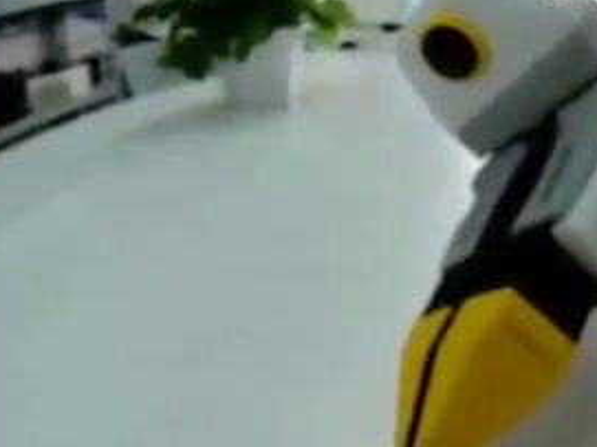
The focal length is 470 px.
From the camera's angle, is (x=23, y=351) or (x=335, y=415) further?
(x=23, y=351)

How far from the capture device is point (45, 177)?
23.07 inches

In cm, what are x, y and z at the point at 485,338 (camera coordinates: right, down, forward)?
(4.4, 2.7, 10.2)

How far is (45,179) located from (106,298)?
0.399 meters

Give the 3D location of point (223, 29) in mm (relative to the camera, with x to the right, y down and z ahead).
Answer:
(-126, -295, 674)

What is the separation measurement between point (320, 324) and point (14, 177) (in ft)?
2.084

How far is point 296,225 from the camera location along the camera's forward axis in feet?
1.072

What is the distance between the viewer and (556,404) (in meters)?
0.150

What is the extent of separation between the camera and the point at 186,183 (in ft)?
1.472

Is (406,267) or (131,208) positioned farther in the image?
(131,208)

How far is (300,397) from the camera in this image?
0.589 feet

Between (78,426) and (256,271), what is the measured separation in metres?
0.137

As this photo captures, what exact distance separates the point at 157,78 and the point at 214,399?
3.991 feet

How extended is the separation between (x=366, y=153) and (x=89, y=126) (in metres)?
0.705

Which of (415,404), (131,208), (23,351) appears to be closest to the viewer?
(415,404)

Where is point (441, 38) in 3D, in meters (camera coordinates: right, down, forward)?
(0.048, -0.068, 0.155)

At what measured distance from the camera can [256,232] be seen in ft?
1.068

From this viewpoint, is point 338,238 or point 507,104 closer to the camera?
point 507,104

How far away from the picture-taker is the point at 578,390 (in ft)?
0.504

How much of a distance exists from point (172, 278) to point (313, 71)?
0.995m

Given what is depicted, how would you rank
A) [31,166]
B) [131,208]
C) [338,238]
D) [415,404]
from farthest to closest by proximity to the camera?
1. [31,166]
2. [131,208]
3. [338,238]
4. [415,404]

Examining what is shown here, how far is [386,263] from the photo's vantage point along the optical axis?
0.265 meters

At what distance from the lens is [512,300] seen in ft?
0.334
